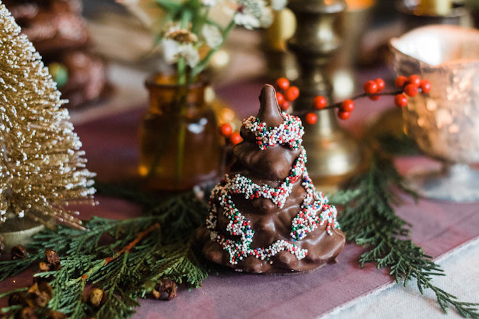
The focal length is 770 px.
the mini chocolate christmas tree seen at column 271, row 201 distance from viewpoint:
32.1 centimetres
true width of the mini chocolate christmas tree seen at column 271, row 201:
4.9 centimetres
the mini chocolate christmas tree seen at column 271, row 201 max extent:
7.9 centimetres
